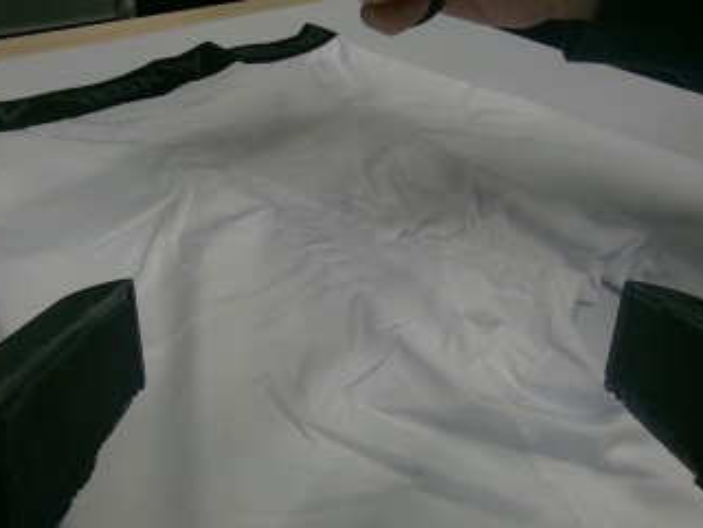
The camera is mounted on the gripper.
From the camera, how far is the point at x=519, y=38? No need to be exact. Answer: about 54 cm
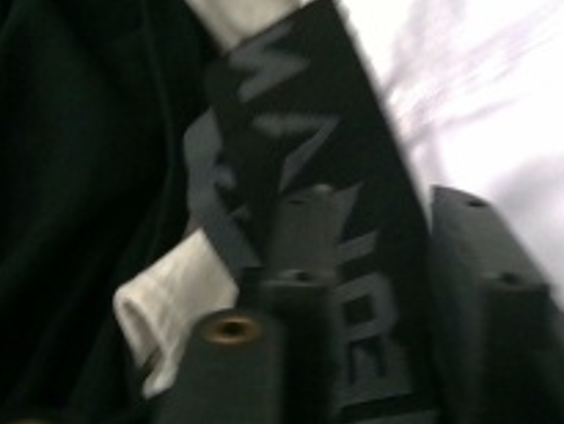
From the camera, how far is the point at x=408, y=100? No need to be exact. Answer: about 15 cm
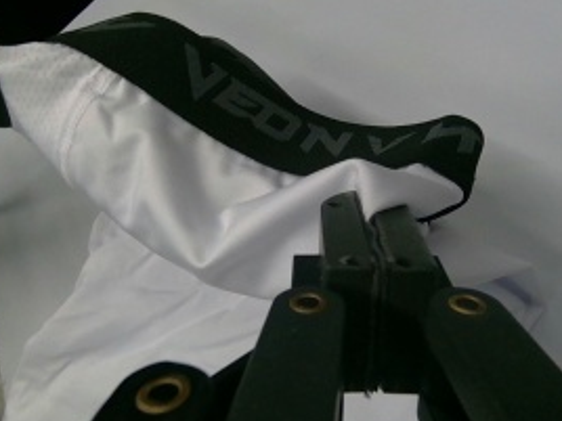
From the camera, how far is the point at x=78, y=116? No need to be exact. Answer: about 16 cm
